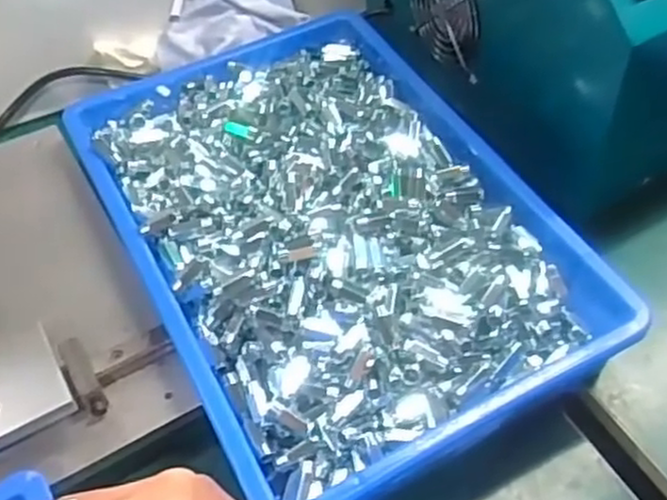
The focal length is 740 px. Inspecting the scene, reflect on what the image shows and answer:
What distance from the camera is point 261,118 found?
526mm

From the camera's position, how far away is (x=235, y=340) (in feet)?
1.470

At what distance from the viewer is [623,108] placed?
1.477ft

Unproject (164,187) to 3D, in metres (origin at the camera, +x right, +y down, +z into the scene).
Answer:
(-0.111, -0.041, 0.503)

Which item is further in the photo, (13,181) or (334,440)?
(13,181)

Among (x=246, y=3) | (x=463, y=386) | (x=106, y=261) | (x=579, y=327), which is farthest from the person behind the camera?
(x=246, y=3)

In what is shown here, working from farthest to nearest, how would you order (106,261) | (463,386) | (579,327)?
(106,261) → (579,327) → (463,386)

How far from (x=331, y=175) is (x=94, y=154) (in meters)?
0.170

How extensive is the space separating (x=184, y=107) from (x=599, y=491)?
1.246ft

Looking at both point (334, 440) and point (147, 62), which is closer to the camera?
point (334, 440)

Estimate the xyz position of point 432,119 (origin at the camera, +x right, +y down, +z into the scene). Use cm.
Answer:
(7.4, -9.6, 54.1)

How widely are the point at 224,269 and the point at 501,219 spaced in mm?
180

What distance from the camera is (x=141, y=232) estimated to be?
0.476 m

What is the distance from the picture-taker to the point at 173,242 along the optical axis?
18.66 inches

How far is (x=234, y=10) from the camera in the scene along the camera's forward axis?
629 mm

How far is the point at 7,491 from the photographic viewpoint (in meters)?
0.393

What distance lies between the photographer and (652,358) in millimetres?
466

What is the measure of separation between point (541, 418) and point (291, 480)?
0.486 feet

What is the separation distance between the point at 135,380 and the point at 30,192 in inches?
7.54

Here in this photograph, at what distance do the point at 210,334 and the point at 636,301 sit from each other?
0.249 m

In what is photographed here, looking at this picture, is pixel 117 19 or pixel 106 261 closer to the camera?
pixel 106 261

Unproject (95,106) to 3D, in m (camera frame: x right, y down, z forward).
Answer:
(-0.174, -0.106, 0.565)

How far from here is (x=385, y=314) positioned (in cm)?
43.3
